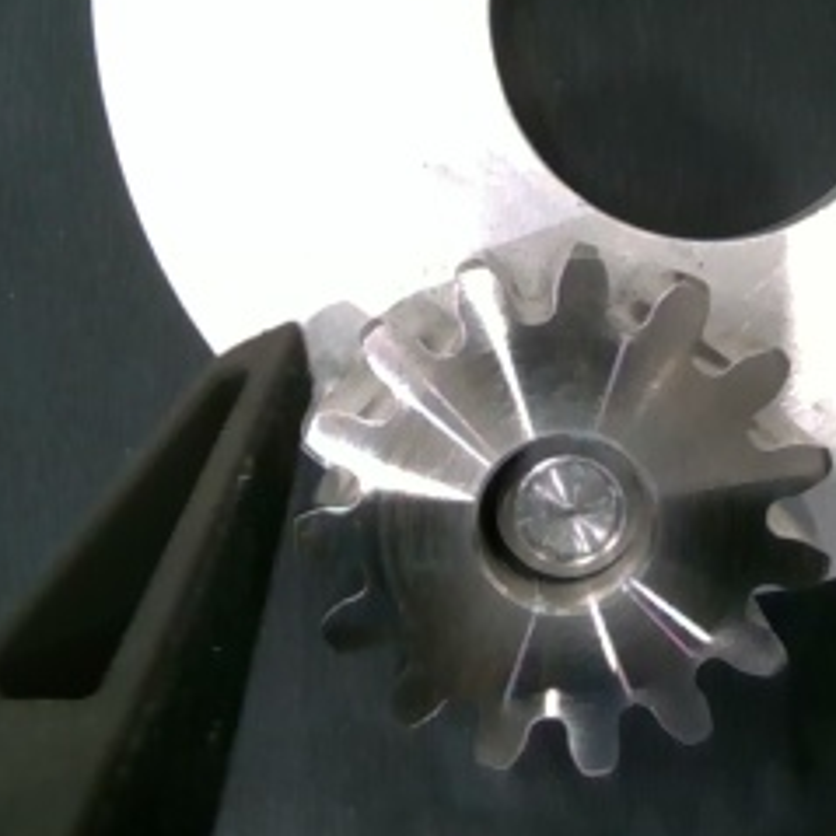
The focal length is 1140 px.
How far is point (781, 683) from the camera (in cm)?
15.4
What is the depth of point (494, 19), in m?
0.135
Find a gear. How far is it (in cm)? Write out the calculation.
Pixel: (561, 456)
Edges: (550, 719), (585, 251)
Apparent span = sqrt((585 - 550)^2 + (719 - 251)^2) = 469 px
Real span: about 4.4 cm
Distance = focal length * real span / apparent span = 1140 * 4.4 / 469 = 10.7 cm
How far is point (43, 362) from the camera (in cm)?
13.9
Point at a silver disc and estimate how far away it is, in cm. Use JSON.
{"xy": [337, 166], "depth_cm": 13.0}
